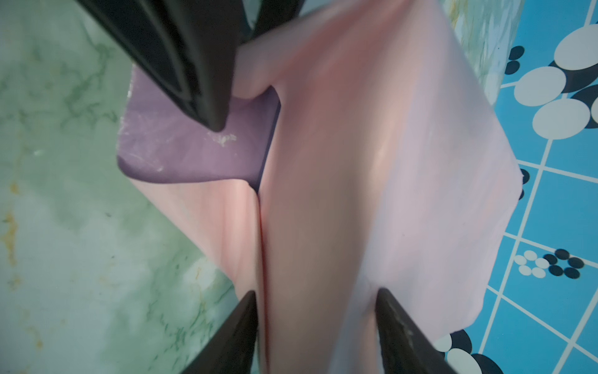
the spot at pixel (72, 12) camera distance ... 7.2 centimetres
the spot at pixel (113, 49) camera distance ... 8.0 centimetres
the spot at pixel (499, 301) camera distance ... 35.5 centimetres
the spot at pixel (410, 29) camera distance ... 6.8 centimetres
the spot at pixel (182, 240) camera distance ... 10.8 centimetres
